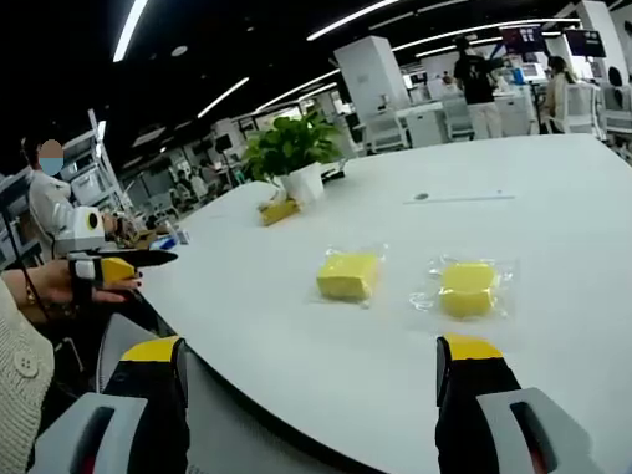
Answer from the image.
Planning a pinch grasp: is the yellow silicone block @ (348, 274) narrower than the 4 cm finger gap?
Nope.
I want to know how far the potted plant @ (288, 152) is from the camera.
80.6 cm.
Give me the direct distance from the potted plant @ (288, 152) to the yellow silicone block @ (348, 274).
52.7 cm.
